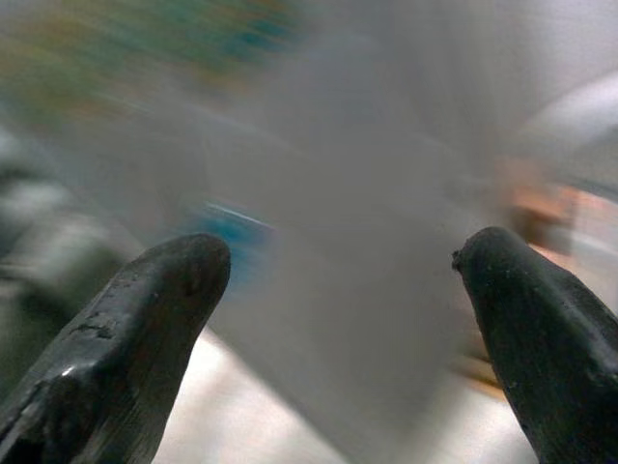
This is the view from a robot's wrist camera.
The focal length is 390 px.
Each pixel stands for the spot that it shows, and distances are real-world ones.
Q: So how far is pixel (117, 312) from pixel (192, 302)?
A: Approx. 2.1 centimetres.
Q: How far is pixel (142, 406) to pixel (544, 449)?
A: Approx. 7.1 centimetres.
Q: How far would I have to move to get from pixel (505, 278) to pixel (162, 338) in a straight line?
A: Approx. 6.7 centimetres.
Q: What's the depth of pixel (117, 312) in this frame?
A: Approx. 6.4 centimetres.
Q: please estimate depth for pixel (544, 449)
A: Approx. 7.1 centimetres.
